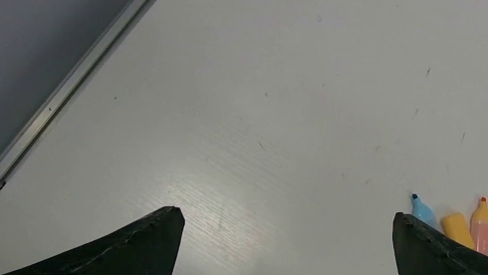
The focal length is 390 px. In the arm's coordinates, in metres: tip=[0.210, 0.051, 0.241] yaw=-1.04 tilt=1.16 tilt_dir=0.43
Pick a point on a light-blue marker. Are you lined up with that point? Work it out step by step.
Light-blue marker: pixel (423, 208)
Where the gripper would land if lowered vertically: (237, 254)
Gap right in the picture ~ 0.190 m
Gap up in the picture ~ 0.051 m
Picture right, in the arm's axes = (cos(yaw), sin(yaw)) = (cos(-1.04), sin(-1.04)) = (0.506, -0.862)
Picture up, in the arm's axes = (-sin(yaw), cos(yaw)) = (0.862, 0.506)
Move = gap right * picture right + gap up * picture up = 0.190 * (0.506, -0.862) + 0.051 * (0.862, 0.506) = (0.140, -0.138) m
Goal = tip + move = (0.210, 0.051) + (0.140, -0.138) = (0.350, -0.087) m
Length of the move = sqrt(0.140**2 + (-0.138)**2) = 0.197 m
Lined up (within 0.02 m)? 0.197 >= 0.02, so no
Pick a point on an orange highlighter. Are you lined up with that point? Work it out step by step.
Orange highlighter: pixel (481, 218)
Where the gripper would land if lowered vertically: (237, 254)
Gap right in the picture ~ 0.257 m
Gap up in the picture ~ 0.043 m
Picture right, in the arm's axes = (cos(yaw), sin(yaw)) = (cos(-1.04), sin(-1.04)) = (0.506, -0.862)
Picture up, in the arm's axes = (-sin(yaw), cos(yaw)) = (0.862, 0.506)
Move = gap right * picture right + gap up * picture up = 0.257 * (0.506, -0.862) + 0.043 * (0.862, 0.506) = (0.167, -0.200) m
Goal = tip + move = (0.210, 0.051) + (0.167, -0.200) = (0.377, -0.149) m
Length of the move = sqrt(0.167**2 + (-0.200)**2) = 0.261 m
Lined up (within 0.02 m)? 0.261 >= 0.02, so no
